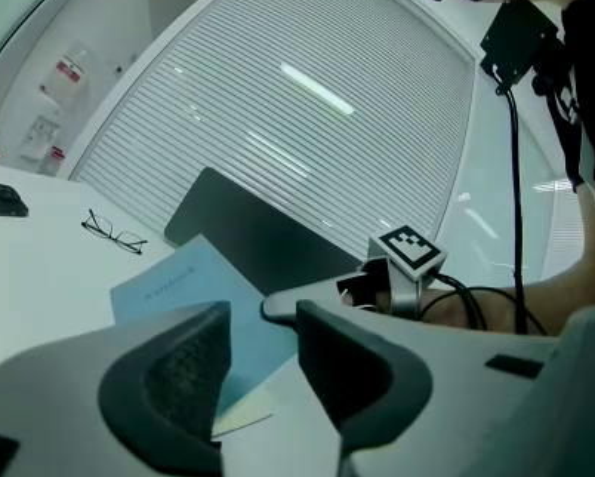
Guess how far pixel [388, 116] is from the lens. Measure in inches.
approx. 30.0 in
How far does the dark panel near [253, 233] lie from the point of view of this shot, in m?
approx. 0.616 m
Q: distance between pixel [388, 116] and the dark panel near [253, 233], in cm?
approx. 67.7 cm
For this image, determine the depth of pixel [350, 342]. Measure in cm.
approx. 7.9 cm
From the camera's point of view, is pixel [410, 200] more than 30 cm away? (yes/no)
yes
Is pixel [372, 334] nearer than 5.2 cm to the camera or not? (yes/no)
no
